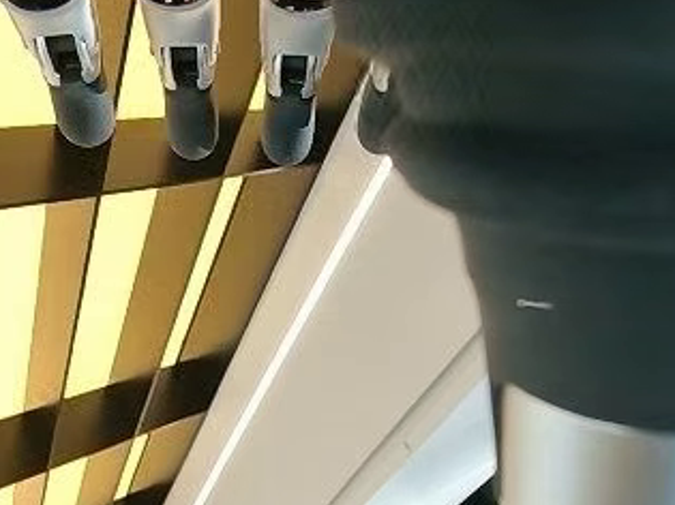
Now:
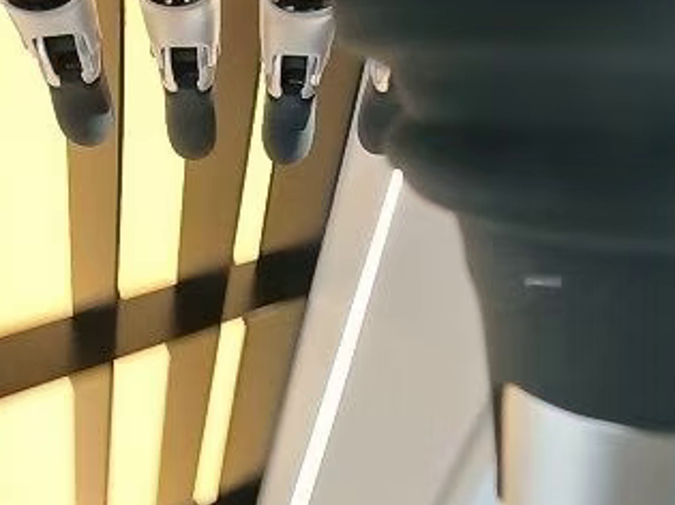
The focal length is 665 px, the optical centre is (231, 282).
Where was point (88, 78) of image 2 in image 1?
on the gripper
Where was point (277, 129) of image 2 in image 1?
on the gripper
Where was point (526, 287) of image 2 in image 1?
on the gripper
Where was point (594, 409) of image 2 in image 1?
on the gripper
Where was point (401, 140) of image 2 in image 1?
on the gripper
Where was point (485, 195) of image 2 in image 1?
on the gripper
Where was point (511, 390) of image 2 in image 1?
on the gripper
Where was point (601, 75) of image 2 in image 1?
on the gripper
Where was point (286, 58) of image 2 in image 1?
on the gripper
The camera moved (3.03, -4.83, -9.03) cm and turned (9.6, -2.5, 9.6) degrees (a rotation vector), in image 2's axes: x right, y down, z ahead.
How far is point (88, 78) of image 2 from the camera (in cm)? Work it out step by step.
Match in image 1: it moves with the camera, so can't triangulate
Depth by eye ≈ 15.0 cm
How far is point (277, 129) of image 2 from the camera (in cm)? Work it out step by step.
Match in image 1: it moves with the camera, so can't triangulate
Depth by eye ≈ 20.6 cm
